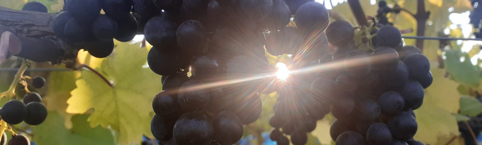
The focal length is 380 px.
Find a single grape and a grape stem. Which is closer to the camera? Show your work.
Single grape: at (163, 62), depth ≈ 15.5 cm
Grape stem: at (94, 71), depth ≈ 22.6 cm
Depths: 15.5 < 22.6
Answer: single grape
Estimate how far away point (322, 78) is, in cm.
18.9
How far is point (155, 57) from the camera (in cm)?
15.7
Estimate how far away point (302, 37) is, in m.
0.153
